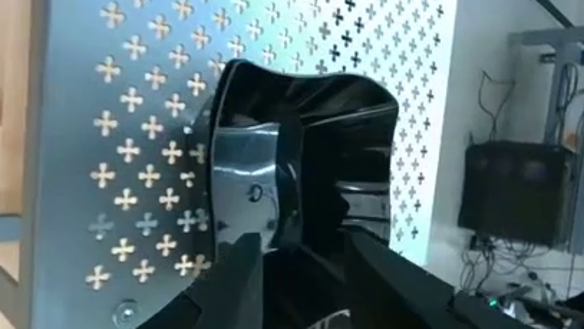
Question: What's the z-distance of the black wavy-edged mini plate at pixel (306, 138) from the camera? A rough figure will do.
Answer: 17 cm

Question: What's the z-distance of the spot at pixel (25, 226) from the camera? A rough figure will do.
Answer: 13 cm

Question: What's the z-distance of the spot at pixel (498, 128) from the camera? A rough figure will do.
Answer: 267 cm

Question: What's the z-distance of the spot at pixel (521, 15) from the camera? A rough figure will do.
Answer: 272 cm

